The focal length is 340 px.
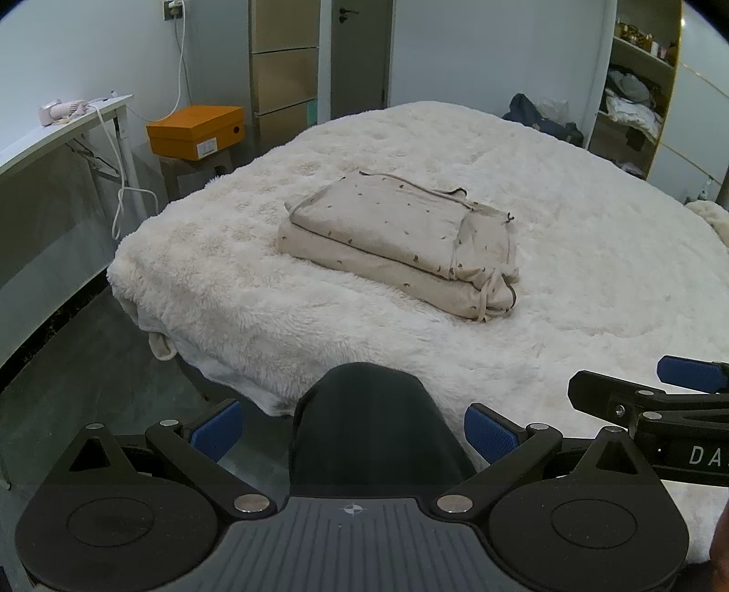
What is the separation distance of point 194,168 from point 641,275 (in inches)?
53.01

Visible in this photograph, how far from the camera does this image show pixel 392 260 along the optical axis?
1.416ft

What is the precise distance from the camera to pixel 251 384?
17.80 inches

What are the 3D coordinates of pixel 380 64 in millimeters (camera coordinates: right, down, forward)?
(209, -2089, 2164)

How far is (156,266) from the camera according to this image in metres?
0.463

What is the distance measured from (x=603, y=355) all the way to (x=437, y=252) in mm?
285

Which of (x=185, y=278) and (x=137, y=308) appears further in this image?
(x=137, y=308)

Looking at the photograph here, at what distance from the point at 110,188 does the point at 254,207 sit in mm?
986

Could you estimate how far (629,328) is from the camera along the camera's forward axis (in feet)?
1.426

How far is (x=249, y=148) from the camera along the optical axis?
1.162 m

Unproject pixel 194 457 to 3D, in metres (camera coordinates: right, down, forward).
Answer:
(-0.040, 0.033, 0.075)

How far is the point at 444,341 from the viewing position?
379mm

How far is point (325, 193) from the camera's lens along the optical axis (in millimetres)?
497

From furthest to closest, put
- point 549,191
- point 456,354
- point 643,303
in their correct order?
point 549,191 > point 643,303 > point 456,354

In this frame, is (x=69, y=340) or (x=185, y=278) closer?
(x=185, y=278)

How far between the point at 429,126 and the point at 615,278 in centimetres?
73.6

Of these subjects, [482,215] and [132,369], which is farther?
[132,369]

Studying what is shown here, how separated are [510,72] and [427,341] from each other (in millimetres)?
2487

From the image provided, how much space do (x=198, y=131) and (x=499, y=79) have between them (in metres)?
2.131

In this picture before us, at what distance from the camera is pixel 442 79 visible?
2095mm

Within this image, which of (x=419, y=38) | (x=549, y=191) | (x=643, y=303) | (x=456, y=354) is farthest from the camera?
(x=419, y=38)

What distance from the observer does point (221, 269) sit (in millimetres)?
444

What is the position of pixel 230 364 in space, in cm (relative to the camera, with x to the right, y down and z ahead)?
(-16.4, 5.2, 43.2)
